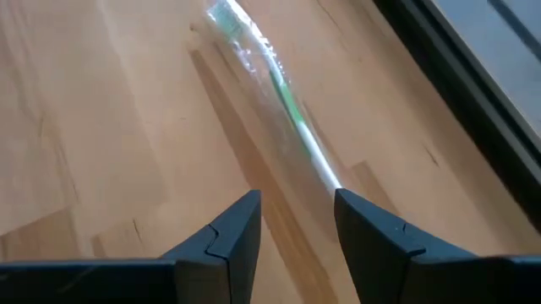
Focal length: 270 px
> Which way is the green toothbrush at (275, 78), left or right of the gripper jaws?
Left.
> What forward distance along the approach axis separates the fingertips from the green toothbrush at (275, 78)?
0.08 metres.
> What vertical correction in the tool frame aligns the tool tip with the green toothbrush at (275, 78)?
Up 0.04 metres.
